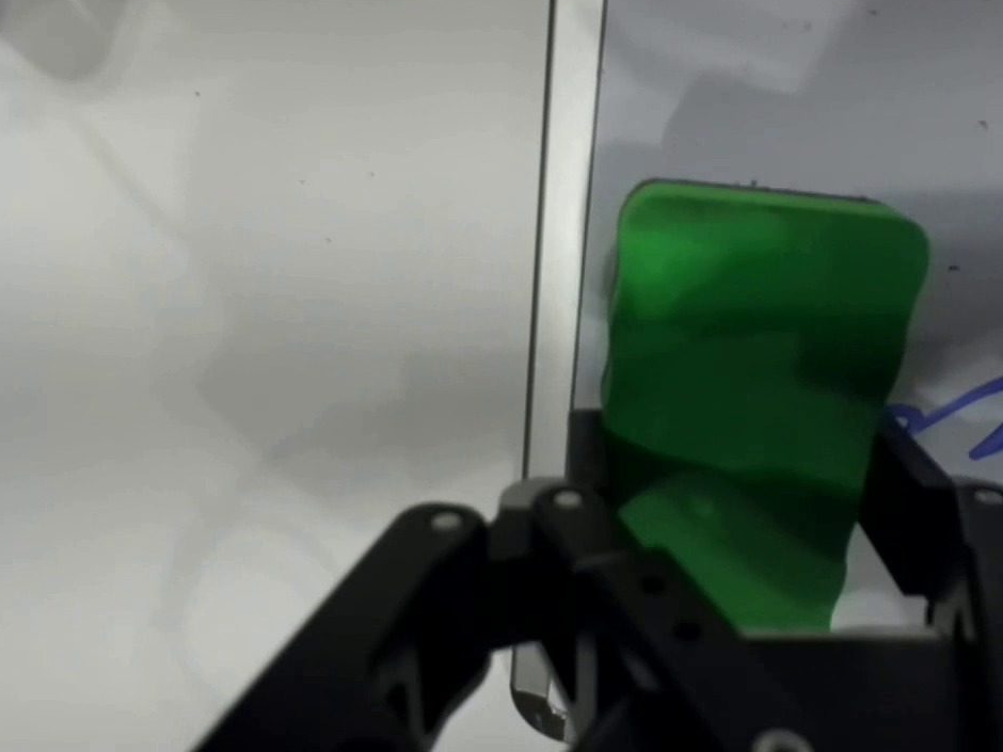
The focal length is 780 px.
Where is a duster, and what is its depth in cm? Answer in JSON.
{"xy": [768, 305], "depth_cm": 15.1}
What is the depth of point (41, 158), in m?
0.24
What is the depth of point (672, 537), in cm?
15.9
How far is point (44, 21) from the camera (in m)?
0.22
